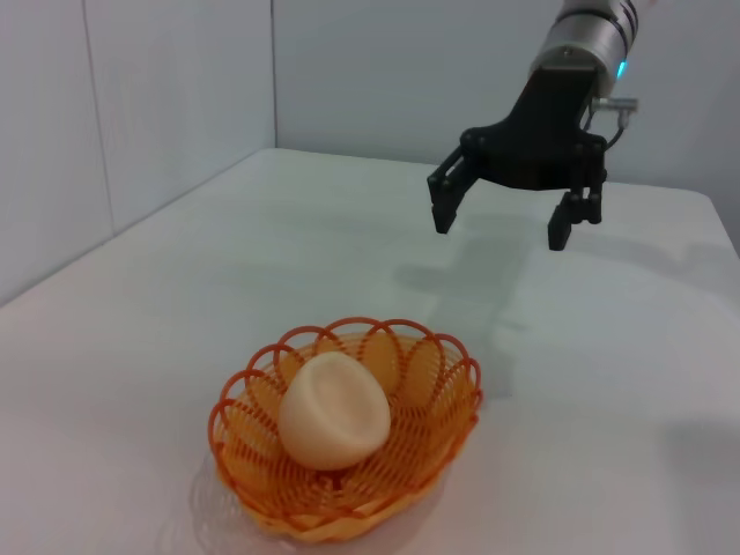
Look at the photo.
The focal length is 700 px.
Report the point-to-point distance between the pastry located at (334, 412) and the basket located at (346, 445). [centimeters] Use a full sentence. The pastry located at (334, 412) and the basket located at (346, 445) sit about 1.7 centimetres from each other.
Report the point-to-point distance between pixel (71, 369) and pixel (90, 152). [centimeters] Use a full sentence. Pixel (71, 369) and pixel (90, 152) sit about 22.1 centimetres from each other.
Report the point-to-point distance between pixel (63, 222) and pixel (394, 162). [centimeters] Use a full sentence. Pixel (63, 222) and pixel (394, 162) sit about 44.4 centimetres from each other.
